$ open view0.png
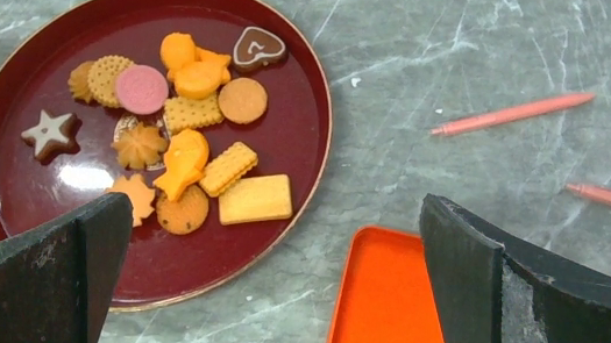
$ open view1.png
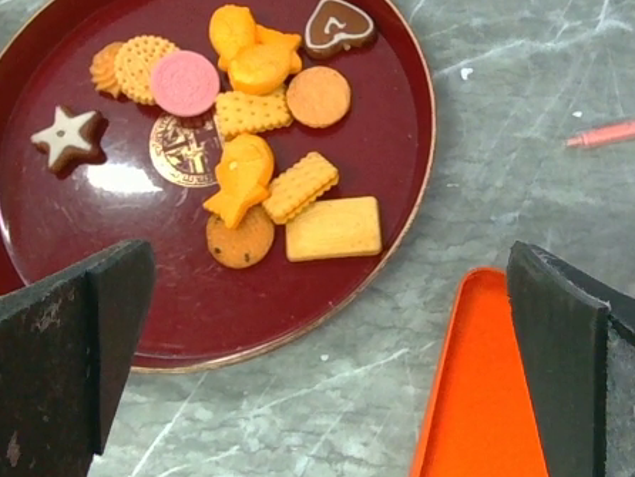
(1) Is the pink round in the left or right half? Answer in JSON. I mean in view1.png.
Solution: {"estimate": "left"}
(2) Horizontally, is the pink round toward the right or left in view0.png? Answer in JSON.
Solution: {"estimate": "left"}
